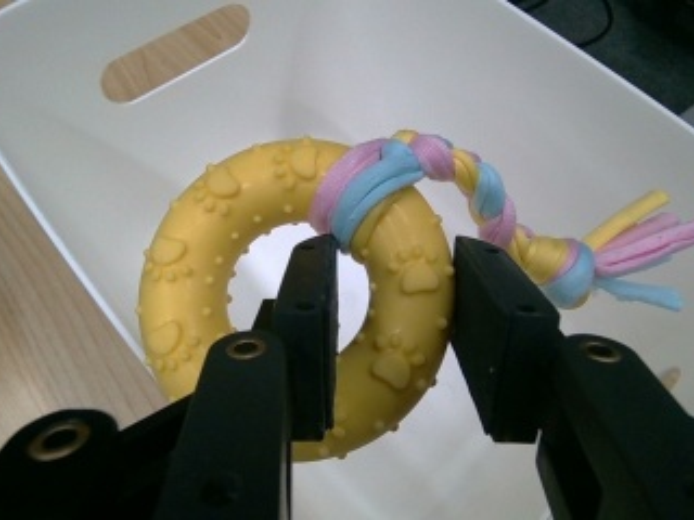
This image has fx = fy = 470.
Prompt: What's the range from the camera to the point at (57, 343)?
Response: 10.5 inches

Prompt: Is it the point at (165, 449) or the point at (374, 271) that's farther from the camera?
Response: the point at (374, 271)

Prompt: Estimate the distance from the camera to the point at (90, 122).
Response: 8.6 inches

Prompt: Estimate the camera's range to the point at (521, 165).
Response: 9.0 inches

